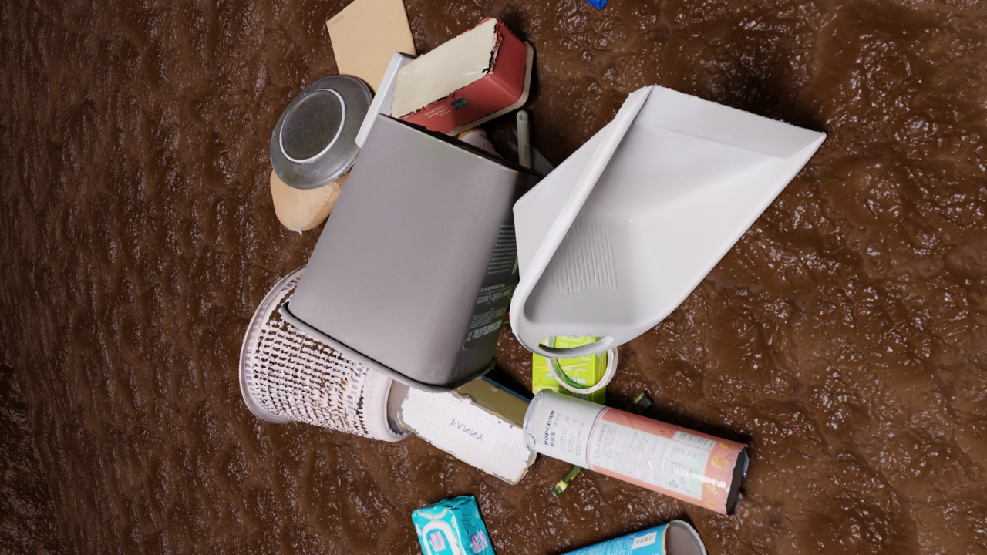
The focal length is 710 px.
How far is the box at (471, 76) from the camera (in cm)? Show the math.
Edge pixels: (394, 117), (527, 42)
Real size parallel to the image plane ≈ 17.5 cm
Apparent size = √((527 - 394)² + (117 - 42)²) = 153 px
Depth = focal length · real size / apparent size = 710 · 17.5 / 153 = 81.2 cm
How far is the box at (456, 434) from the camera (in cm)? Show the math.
Edge pixels: (391, 391), (531, 465)
Real size parallel to the image plane ≈ 18.6 cm
Apparent size = √((531 - 391)² + (465 - 391)²) = 158 px
Depth = focal length · real size / apparent size = 710 · 18.6 / 158 = 83.6 cm
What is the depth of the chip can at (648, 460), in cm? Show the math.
Edge pixels: (524, 421), (741, 481)
Real size parallel to the image plane ≈ 22.6 cm
Apparent size = √((741 - 524)² + (481 - 421)²) = 225 px
Depth = focal length · real size / apparent size = 710 · 22.6 / 225 = 71.3 cm
